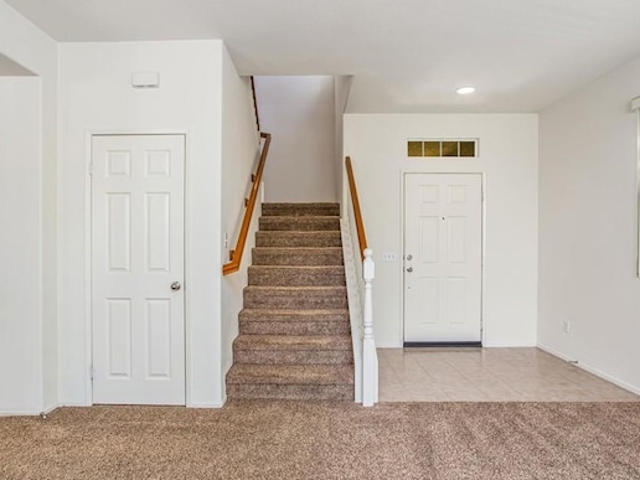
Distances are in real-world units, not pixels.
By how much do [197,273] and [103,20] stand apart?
1.81 m

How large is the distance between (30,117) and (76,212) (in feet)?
2.32

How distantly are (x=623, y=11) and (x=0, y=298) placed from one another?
4.58 metres

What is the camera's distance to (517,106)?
14.5ft

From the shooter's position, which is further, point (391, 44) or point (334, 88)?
point (334, 88)

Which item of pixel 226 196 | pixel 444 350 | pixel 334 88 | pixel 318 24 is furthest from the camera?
pixel 334 88

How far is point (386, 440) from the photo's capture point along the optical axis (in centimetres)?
245

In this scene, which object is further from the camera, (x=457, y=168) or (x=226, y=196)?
(x=457, y=168)

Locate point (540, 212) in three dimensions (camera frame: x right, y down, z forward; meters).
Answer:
(2.62, -0.32, 4.66)

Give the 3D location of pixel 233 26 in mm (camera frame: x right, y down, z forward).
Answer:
(-583, -1454, 2800)

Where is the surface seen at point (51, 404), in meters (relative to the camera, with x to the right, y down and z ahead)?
(-1.96, 1.21, 3.00)

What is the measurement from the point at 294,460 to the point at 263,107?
5.31 meters

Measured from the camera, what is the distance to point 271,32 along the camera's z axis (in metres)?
2.86

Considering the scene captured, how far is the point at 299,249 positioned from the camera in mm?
4346

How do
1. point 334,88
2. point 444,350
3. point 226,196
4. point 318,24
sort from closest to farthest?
point 318,24, point 226,196, point 444,350, point 334,88

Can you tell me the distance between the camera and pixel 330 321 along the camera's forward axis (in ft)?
11.7

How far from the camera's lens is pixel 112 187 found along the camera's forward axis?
3.11m

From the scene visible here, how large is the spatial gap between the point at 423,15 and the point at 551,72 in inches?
64.5

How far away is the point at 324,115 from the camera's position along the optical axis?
6.31 m

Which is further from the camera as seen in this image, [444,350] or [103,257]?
[444,350]

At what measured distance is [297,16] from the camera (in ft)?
8.64

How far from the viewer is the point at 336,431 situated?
2.60 m

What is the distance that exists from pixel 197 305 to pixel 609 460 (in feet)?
9.16
